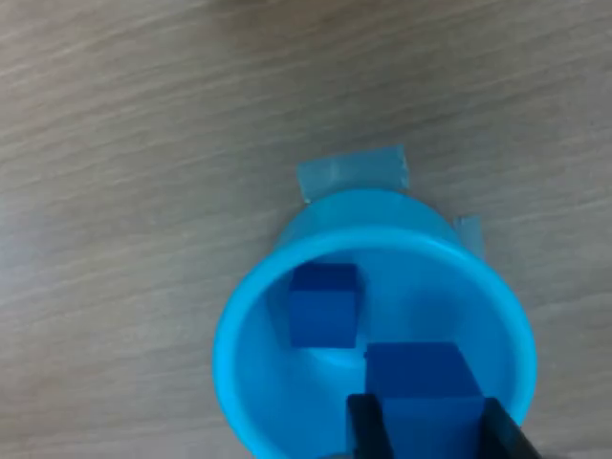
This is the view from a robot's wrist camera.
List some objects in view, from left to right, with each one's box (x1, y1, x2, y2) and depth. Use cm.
- blue cup: [213, 189, 536, 459], 24.1 cm
- clear tape piece: [297, 145, 408, 203], 23.4 cm
- clear tape piece: [452, 215, 485, 259], 23.9 cm

